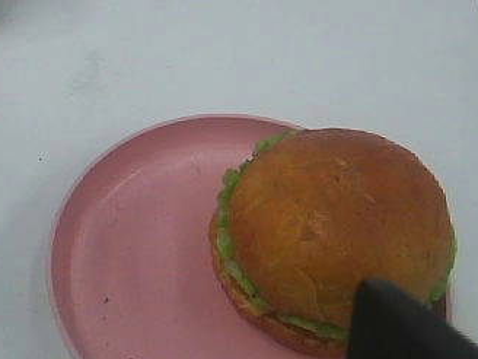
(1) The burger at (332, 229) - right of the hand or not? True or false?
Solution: True
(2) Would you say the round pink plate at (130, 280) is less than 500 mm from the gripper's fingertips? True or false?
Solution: True
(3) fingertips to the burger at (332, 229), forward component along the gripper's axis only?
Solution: The remaining forward travel before the fingers are even with the burger at (332, 229) is 172 mm.
